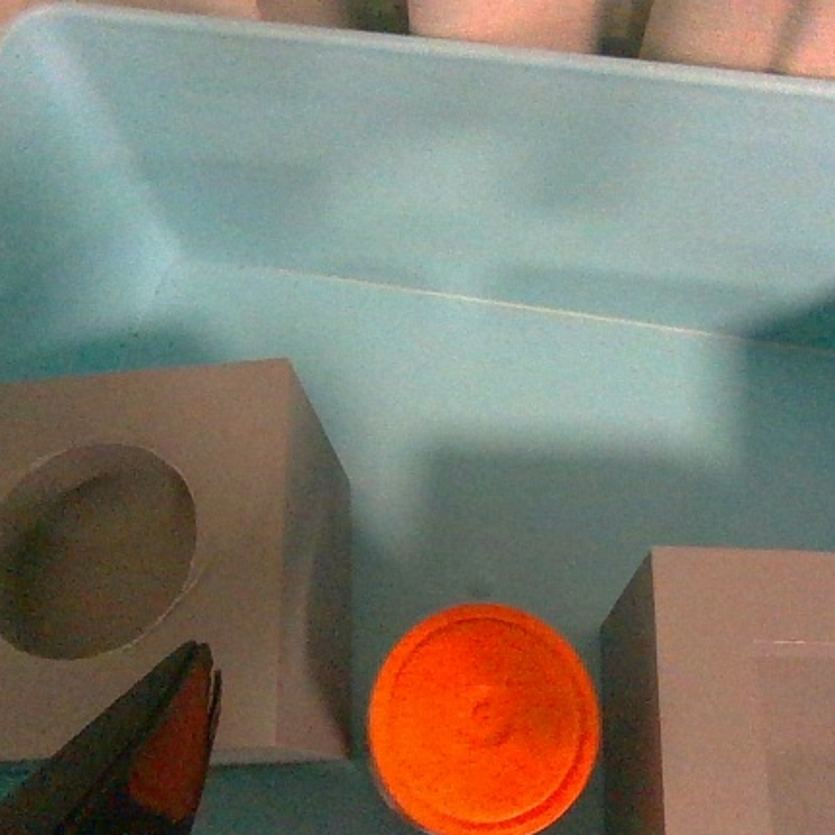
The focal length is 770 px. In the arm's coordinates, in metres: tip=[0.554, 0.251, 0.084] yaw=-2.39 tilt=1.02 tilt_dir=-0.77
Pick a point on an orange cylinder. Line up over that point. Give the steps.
Orange cylinder: pixel (487, 721)
Spot straight below the gripper: (495, 734)
Offset right in the picture ≈ -0.002 m
Offset up in the picture ≈ 0.003 m
Picture right, in the arm's axes = (cos(yaw), sin(yaw)) = (cos(-2.39), sin(-2.39)) = (-0.731, -0.683)
Picture up, in the arm's axes = (-sin(yaw), cos(yaw)) = (0.683, -0.731)
Move = offset right × picture right + offset up × picture up = -0.002 × (-0.731, -0.683) + 0.003 × (0.683, -0.731) = (0.004, -0.001) m
Goal = tip + move = (0.554, 0.251) + (0.004, -0.001) = (0.558, 0.250) m
Distance to move = √(0.004² + (-0.001)²) = 0.004 m
Lined up before moving (within 0.02 m)? 0.004 < 0.02, so yes
